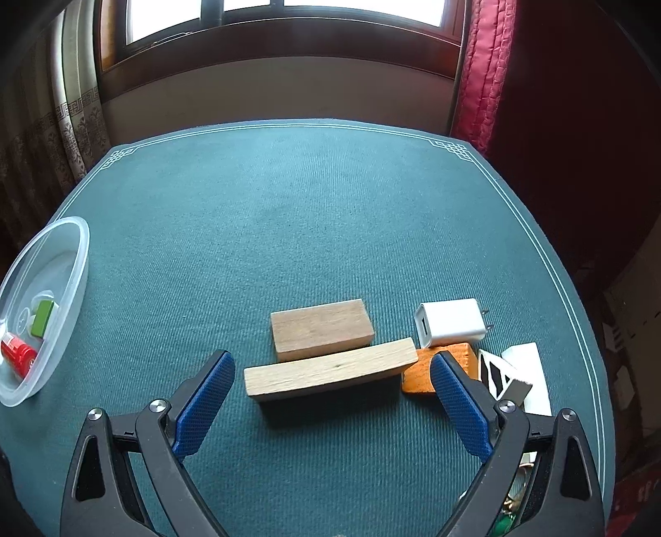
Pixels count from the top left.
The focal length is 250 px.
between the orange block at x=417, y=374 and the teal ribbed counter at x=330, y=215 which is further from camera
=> The teal ribbed counter.
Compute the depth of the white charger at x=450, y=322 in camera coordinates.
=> About 14.7 cm.
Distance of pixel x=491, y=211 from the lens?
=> About 26.9 cm.
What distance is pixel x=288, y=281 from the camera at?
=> About 18.3 cm.
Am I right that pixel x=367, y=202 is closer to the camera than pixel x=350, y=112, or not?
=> Yes.
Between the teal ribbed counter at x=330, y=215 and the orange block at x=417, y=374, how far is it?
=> About 15.6 cm.
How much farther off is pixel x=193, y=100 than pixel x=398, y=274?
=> About 28.4 cm.
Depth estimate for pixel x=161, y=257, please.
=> About 18.7 cm.
